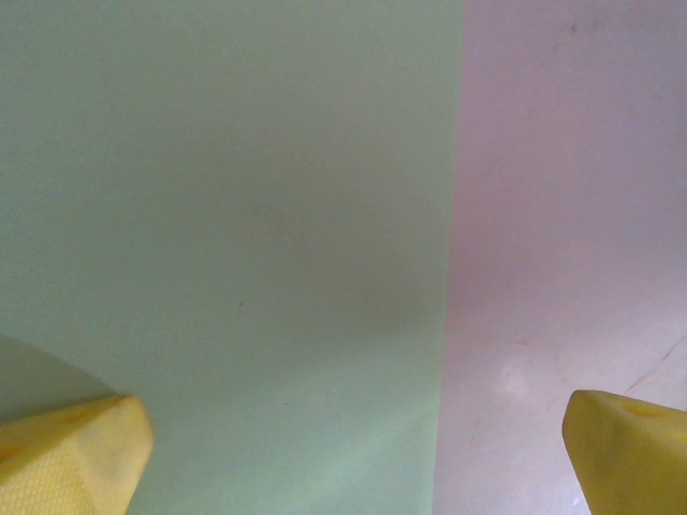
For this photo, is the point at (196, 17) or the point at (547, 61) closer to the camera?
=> the point at (196, 17)
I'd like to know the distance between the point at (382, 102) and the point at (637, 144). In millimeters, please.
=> 97 millimetres
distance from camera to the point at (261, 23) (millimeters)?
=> 88 millimetres
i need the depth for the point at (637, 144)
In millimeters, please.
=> 141 millimetres
